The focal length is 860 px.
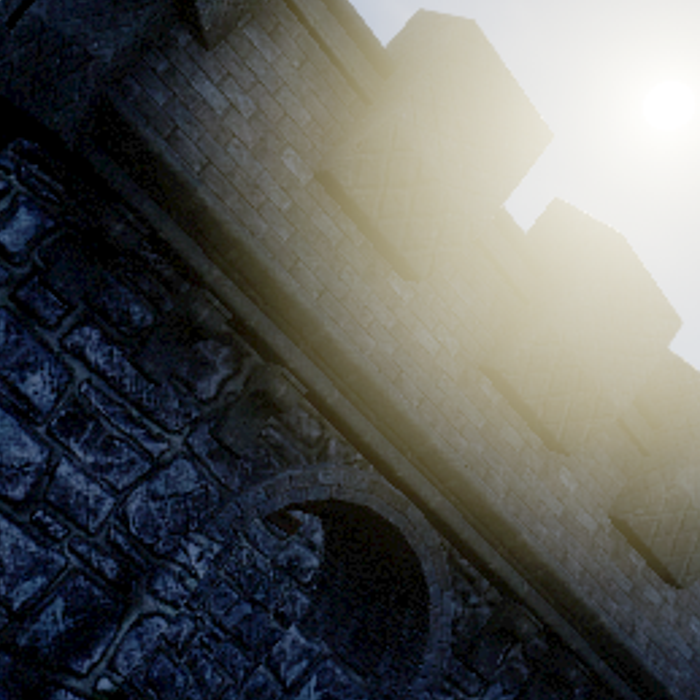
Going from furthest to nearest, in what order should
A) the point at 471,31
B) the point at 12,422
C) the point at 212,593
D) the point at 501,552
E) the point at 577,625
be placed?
the point at 212,593, the point at 577,625, the point at 501,552, the point at 471,31, the point at 12,422

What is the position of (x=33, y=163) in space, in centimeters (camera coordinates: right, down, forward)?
(-248, -147, 651)

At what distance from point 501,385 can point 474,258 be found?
1235 mm

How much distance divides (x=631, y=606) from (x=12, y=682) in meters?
6.62

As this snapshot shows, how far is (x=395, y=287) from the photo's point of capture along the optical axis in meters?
7.80

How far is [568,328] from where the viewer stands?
8248 millimetres

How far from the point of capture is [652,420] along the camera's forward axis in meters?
9.89

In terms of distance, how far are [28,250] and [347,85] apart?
2.97 meters

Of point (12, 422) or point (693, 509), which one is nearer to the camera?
point (12, 422)

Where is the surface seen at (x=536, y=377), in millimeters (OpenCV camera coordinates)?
(1718, 232, 8341)

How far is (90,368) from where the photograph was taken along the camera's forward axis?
6888 millimetres

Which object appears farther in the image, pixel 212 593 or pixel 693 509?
pixel 212 593

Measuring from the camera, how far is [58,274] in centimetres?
647

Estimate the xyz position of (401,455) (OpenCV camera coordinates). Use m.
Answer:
(0.46, 0.97, 8.24)

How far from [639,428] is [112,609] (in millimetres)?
5773

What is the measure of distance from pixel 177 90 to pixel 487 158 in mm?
2714

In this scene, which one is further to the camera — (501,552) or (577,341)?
(501,552)

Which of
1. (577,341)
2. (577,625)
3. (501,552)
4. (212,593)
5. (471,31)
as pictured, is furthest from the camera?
(212,593)

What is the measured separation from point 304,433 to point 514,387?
6.66ft

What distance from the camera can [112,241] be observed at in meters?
6.51

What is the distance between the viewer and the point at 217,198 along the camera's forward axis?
266 inches

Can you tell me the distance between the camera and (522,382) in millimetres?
8330

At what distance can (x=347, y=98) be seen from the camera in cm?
727
